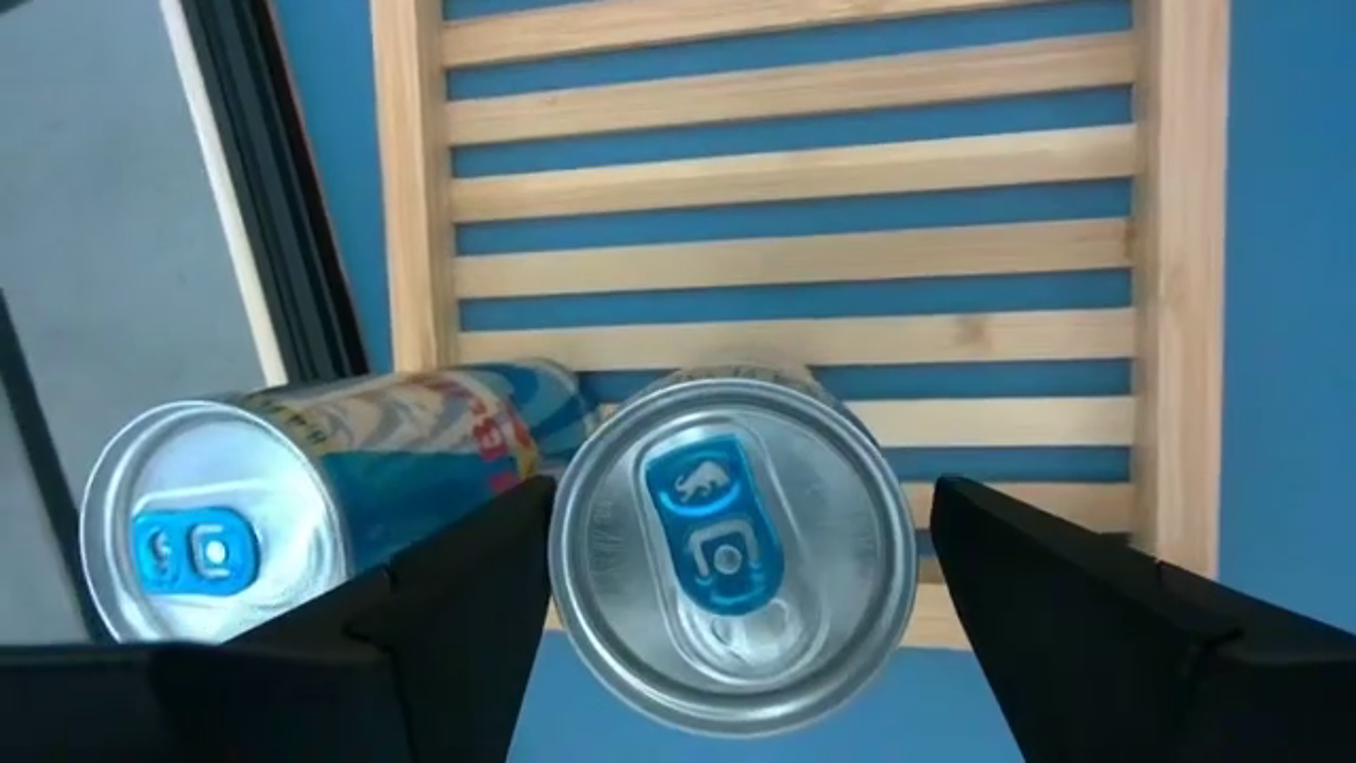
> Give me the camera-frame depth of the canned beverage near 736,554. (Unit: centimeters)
9.8 centimeters.
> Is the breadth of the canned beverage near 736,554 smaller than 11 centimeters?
Yep.
